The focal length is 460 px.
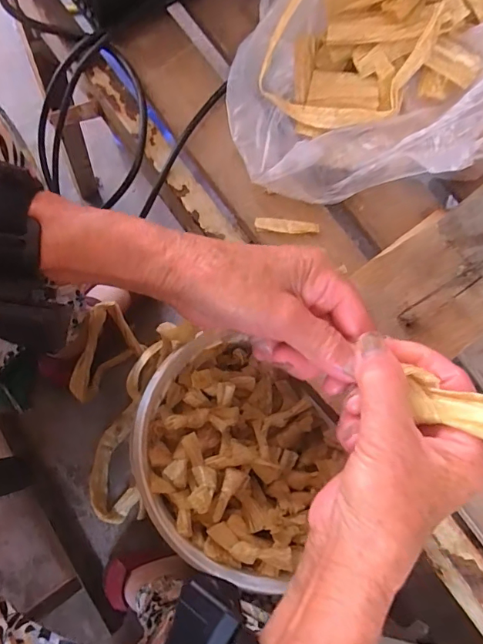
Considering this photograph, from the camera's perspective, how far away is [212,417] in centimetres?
44.7

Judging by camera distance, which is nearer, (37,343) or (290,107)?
(37,343)

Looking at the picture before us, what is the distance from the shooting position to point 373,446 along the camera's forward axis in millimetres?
213

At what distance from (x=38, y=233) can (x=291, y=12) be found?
237 mm

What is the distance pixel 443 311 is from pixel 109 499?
49.7 cm

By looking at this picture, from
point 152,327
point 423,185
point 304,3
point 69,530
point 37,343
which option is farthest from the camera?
point 152,327

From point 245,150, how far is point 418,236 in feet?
0.46

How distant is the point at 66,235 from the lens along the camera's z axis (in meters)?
0.22

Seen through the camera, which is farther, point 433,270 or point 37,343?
point 433,270

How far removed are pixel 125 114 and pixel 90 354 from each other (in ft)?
1.08

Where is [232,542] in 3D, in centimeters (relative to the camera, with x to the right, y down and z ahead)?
(-1.1, 21.0, 40.9)

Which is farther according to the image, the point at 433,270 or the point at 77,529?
the point at 77,529

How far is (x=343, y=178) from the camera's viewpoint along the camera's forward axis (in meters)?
0.37

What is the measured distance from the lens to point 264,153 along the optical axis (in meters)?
0.36

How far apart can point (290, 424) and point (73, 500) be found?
35.0 centimetres

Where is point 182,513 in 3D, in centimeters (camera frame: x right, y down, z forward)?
(-5.9, 18.8, 41.8)

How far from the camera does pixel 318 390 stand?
0.31 meters

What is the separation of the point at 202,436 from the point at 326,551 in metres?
0.25

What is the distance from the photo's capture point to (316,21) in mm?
360

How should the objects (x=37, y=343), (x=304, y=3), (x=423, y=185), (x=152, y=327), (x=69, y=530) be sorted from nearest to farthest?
1. (x=37, y=343)
2. (x=304, y=3)
3. (x=423, y=185)
4. (x=69, y=530)
5. (x=152, y=327)

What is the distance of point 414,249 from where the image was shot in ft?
1.14

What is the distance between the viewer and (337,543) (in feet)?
0.68

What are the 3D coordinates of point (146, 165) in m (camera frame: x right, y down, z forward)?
(-0.078, -0.117, 0.363)
